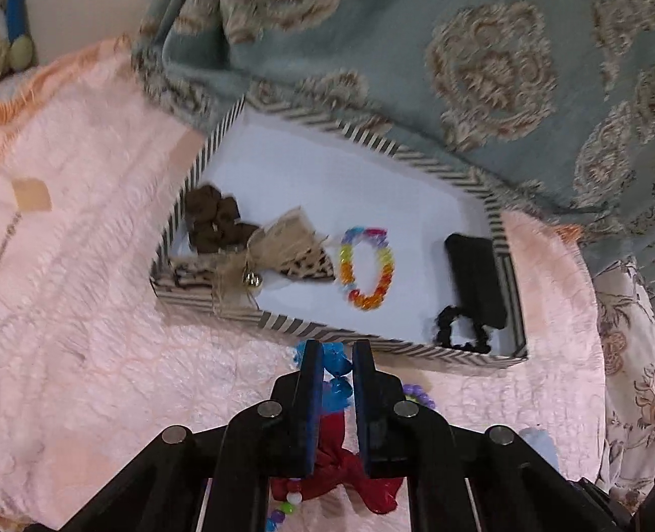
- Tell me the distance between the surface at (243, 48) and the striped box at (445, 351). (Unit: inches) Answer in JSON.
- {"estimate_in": 15.2}
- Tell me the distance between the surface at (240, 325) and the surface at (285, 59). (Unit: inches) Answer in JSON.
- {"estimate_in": 12.4}
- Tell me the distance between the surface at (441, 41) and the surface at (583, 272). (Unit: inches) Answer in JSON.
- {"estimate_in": 18.2}
